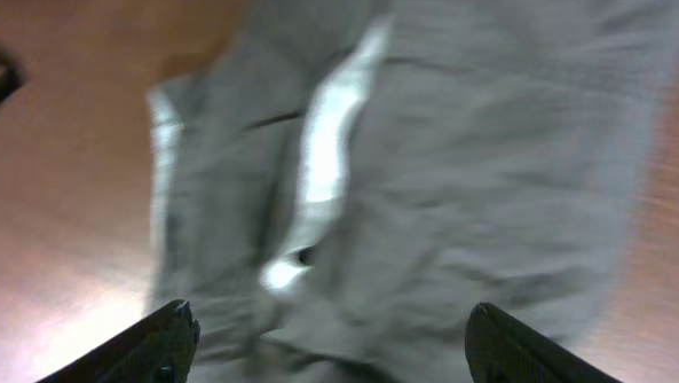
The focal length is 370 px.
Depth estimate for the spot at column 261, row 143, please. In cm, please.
27.6 centimetres.

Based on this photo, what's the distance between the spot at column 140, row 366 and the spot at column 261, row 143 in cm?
21.9 centimetres.

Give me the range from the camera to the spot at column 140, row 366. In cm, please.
6.9 centimetres.

